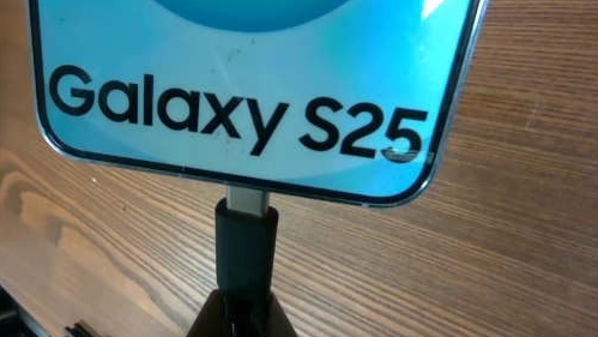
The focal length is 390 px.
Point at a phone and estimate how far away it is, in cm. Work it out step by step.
Location: (255, 68)
Opposite edges: (35, 77), (464, 77)
Size in pixels = 464 − 35 = 429 px
Physical size ≈ 6.6 cm
Distance = focal length × physical size / size in pixels = 390 × 6.6 / 429 = 6.0 cm
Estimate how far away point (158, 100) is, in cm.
6.2
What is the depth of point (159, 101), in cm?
6.2
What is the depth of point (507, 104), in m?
0.224
